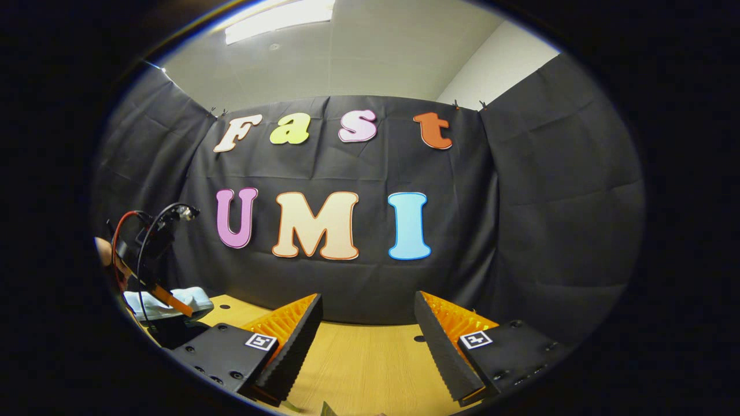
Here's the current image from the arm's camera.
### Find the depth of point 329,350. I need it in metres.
Approx. 0.451 metres.

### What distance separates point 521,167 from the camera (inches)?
Approx. 25.6 inches.

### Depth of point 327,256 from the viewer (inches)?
Approx. 28.1 inches.

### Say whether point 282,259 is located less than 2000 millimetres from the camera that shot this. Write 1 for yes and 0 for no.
1

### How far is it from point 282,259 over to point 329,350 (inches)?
Approx. 17.8 inches.

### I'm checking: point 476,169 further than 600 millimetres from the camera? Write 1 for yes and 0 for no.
1

